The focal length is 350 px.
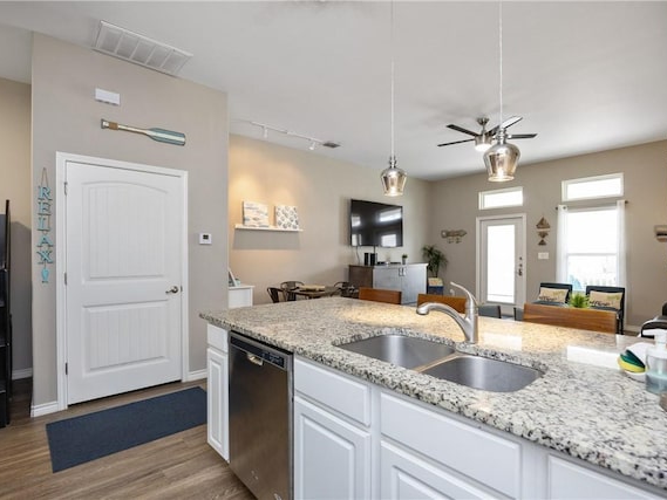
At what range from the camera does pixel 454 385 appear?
1.01m

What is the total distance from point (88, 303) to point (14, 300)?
110cm

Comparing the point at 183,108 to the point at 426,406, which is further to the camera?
the point at 183,108

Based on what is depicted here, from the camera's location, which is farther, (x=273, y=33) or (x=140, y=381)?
(x=140, y=381)

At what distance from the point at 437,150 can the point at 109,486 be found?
18.5 ft

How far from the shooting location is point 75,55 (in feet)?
9.39

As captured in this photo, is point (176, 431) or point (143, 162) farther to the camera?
point (143, 162)

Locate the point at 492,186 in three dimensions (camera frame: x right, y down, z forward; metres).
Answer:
(3.29, -1.30, 7.22)

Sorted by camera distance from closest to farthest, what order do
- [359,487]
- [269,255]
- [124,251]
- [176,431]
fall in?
[359,487] < [176,431] < [124,251] < [269,255]

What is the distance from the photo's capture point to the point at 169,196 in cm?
333

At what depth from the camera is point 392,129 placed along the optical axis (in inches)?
184

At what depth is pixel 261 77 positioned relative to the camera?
3.39 m

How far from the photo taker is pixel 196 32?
8.82 ft

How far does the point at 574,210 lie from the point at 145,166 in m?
6.63

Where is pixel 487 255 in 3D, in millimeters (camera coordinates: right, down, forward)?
(3187, 122, 7271)

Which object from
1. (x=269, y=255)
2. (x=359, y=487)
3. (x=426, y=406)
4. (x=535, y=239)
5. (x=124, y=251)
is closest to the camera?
(x=426, y=406)

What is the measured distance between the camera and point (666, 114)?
13.8 feet

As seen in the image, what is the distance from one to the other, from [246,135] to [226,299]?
2534 millimetres

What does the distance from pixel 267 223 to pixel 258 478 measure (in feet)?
12.9

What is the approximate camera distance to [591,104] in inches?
155

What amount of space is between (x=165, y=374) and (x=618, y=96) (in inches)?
214

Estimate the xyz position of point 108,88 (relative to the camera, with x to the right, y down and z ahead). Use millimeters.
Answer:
(-1937, -1392, 3023)

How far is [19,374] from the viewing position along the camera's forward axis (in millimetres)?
3445
